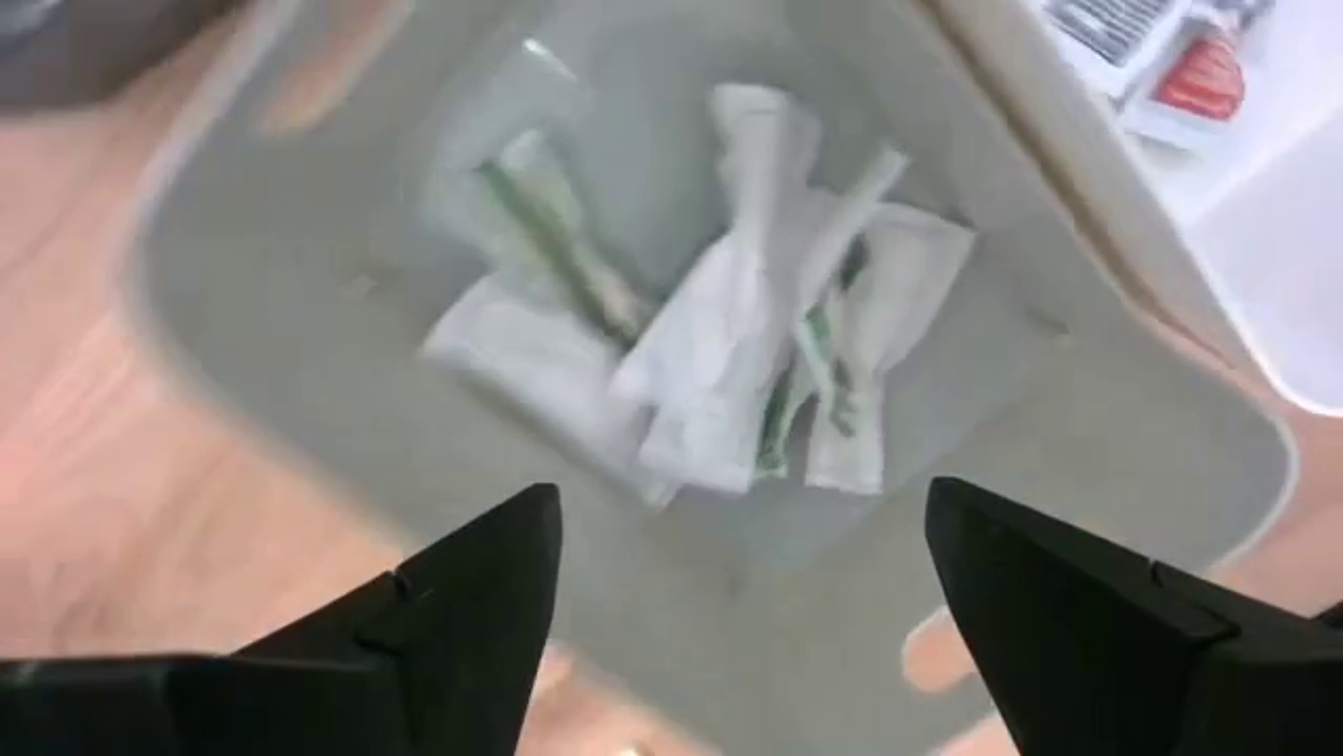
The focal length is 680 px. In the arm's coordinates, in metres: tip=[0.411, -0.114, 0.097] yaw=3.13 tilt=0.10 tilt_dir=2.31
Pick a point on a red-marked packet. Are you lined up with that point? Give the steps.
Red-marked packet: at (1205, 80)
Spot straight below the gripper: (694, 332)
Error right in the picture ≈ 0.124 m
Error up in the picture ≈ 0.062 m
Picture right, in the arm's axes = (cos(yaw), sin(yaw)) = (cos(3.13), sin(3.13)) = (-1.000, 0.012)
Picture up, in the arm's axes = (-sin(yaw), cos(yaw)) = (-0.012, -1.000)
Move = error right * picture right + error up * picture up = 0.124 * (-1.000, 0.012) + 0.062 * (-0.012, -1.000) = (-0.125, -0.061) m
New position = tip + move = (0.411, -0.114) + (-0.125, -0.061) = (0.286, -0.175) m
Distance to move = sqrt((-0.125)^2 + (-0.061)^2) = 0.139 m
Lined up (within 0.02 m)? 0.139 >= 0.02, so no
